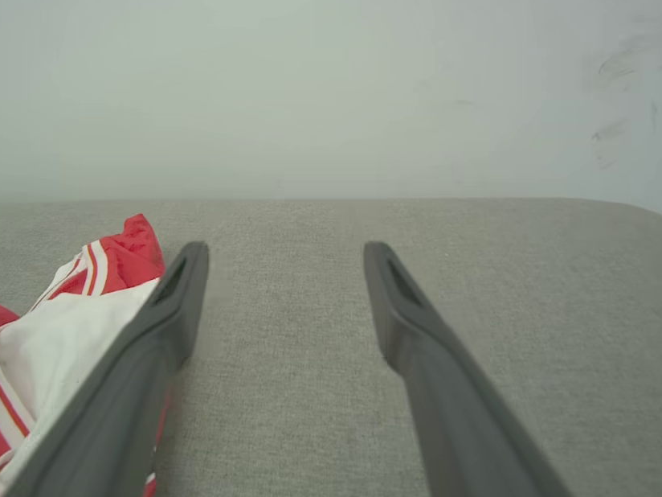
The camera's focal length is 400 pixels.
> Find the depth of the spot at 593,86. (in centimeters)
54.1 centimeters or so.
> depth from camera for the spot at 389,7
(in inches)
Depth: 19.3 inches.
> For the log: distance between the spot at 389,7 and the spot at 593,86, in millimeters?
The distance is about 290 millimeters.
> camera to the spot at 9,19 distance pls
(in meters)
0.491 meters from the camera.
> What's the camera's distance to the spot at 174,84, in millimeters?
The spot at 174,84 sits about 544 millimeters away.
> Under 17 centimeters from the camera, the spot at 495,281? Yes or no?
no
